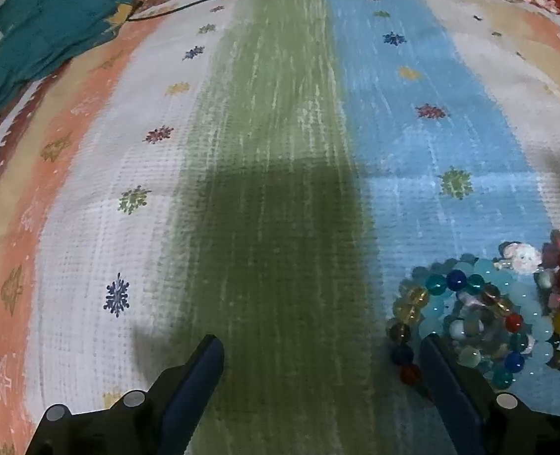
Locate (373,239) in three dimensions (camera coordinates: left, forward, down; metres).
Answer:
(-0.044, 0.140, 0.005)

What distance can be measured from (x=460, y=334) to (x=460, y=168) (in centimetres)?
9.5

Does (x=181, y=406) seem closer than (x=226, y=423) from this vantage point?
Yes

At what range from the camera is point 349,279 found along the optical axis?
13.3 cm

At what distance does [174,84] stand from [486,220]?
252 mm

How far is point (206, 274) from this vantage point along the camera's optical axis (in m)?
0.142

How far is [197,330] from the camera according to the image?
129 mm

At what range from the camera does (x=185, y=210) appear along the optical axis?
0.532ft

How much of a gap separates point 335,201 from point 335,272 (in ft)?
0.126

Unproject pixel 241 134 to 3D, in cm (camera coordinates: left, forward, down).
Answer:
(2.5, 18.6, -5.9)

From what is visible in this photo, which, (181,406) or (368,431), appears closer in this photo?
(181,406)

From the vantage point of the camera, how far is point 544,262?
115 millimetres

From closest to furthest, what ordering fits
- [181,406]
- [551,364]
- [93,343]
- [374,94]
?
[181,406]
[551,364]
[93,343]
[374,94]

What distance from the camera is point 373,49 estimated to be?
22.0 cm

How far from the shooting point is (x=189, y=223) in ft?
0.517

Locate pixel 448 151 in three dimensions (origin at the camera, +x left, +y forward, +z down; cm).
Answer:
(-9.8, 15.8, -4.8)

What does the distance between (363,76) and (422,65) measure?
0.182 feet

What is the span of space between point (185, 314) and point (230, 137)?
11.1 cm

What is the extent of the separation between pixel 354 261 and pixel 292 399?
67mm

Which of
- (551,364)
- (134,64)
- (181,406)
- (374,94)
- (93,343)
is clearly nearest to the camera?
(181,406)

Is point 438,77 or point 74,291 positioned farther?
point 438,77

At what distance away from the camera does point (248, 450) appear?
0.327 feet

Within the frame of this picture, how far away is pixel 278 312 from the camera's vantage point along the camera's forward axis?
13.0 centimetres
